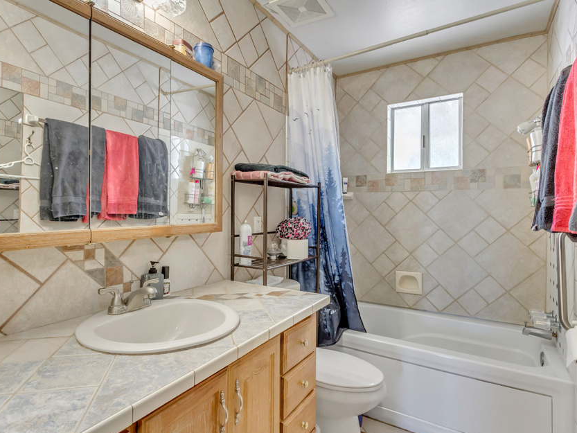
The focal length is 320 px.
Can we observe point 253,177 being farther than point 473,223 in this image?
No

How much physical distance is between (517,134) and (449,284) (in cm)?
114

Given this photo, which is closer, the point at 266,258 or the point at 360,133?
the point at 266,258

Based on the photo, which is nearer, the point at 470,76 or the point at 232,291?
the point at 232,291

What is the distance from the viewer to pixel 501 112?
7.41 feet

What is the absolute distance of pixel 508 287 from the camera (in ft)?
7.40

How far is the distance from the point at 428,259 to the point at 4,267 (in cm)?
247

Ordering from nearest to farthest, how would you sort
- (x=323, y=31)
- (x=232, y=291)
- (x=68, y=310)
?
(x=68, y=310) < (x=232, y=291) < (x=323, y=31)

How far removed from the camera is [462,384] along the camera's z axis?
5.53 feet

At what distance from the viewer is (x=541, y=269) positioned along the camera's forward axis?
2.18m

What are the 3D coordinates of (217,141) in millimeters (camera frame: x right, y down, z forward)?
(-335, -354, 1496)

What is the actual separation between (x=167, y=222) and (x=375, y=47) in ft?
5.19

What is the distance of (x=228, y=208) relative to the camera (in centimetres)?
167

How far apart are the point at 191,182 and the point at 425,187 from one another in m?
1.85

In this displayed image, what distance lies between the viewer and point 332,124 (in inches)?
81.0

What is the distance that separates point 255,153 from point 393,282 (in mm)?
1578

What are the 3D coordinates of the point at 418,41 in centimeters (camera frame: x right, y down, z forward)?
(92, -123, 227)

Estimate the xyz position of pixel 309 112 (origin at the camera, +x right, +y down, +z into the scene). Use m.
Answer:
(0.14, -0.67, 2.07)

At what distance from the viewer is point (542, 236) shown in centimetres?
217

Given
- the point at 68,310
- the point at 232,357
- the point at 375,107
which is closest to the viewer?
the point at 232,357

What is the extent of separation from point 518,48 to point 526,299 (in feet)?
5.62

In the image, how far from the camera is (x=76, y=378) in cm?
66

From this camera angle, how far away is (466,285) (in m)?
2.37
